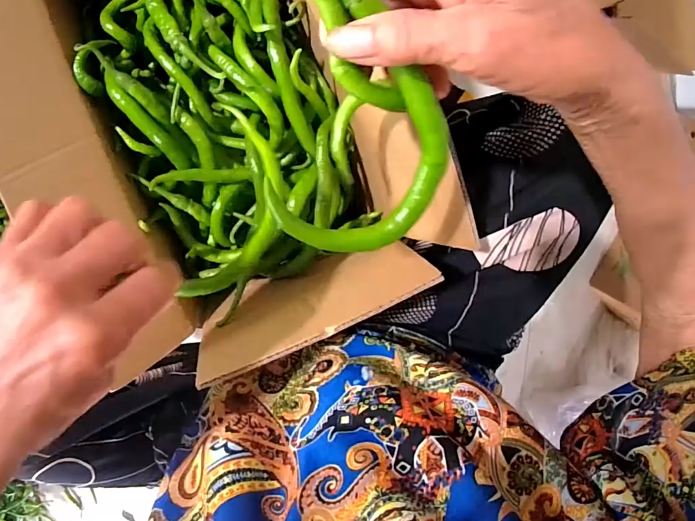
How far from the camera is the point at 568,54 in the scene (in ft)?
0.404

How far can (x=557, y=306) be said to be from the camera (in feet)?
2.862

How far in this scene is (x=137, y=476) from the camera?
0.336 meters

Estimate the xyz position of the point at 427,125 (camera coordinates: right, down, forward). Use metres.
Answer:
(0.037, -0.059, 0.180)

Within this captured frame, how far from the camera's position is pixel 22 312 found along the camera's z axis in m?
0.126

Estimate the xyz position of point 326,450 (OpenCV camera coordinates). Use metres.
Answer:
(-0.010, 0.123, 0.256)

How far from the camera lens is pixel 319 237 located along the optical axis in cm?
19.5

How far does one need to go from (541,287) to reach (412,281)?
160mm

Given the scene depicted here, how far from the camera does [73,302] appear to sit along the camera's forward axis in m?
0.136

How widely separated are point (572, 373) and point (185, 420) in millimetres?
886

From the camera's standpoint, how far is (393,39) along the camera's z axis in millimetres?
145

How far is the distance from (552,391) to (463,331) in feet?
2.212

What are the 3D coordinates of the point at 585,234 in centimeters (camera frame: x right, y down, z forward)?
(19.6, -1.9, 30.5)

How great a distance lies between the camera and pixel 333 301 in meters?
0.296

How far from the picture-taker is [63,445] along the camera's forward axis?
26.4 centimetres

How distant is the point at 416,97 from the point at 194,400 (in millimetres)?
324

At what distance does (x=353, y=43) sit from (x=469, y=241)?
0.534 feet
